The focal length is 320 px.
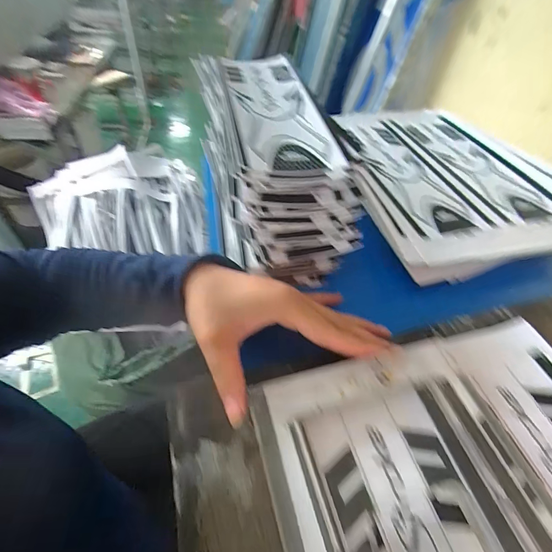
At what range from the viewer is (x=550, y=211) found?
39.0 centimetres

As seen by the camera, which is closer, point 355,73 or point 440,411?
point 440,411

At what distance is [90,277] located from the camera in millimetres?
323

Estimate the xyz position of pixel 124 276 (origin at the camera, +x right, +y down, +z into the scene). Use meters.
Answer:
(-0.144, 0.001, 0.301)

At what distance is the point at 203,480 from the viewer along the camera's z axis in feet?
0.626

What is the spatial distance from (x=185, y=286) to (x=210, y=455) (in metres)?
0.118

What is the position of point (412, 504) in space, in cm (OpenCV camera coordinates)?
(8.1, 13.5, 18.8)

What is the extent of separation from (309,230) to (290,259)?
0.032m

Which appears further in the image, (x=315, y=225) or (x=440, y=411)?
(x=315, y=225)

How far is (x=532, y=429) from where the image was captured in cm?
22.4

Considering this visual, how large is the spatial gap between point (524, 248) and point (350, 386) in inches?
10.60

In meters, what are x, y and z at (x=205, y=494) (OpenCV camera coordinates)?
(-0.041, 0.128, 0.186)

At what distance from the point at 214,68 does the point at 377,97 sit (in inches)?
57.96

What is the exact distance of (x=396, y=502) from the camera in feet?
0.613

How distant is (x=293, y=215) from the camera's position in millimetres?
270

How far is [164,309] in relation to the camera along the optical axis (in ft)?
0.991

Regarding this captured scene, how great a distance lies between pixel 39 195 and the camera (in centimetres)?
73.5

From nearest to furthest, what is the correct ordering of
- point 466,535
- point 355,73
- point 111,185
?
point 466,535
point 111,185
point 355,73

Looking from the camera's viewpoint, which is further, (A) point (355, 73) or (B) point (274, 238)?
(A) point (355, 73)

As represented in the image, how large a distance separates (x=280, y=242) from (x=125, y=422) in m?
0.388

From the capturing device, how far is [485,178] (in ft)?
1.421

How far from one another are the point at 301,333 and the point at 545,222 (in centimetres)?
34.7

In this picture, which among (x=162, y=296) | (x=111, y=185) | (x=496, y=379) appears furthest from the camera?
(x=111, y=185)
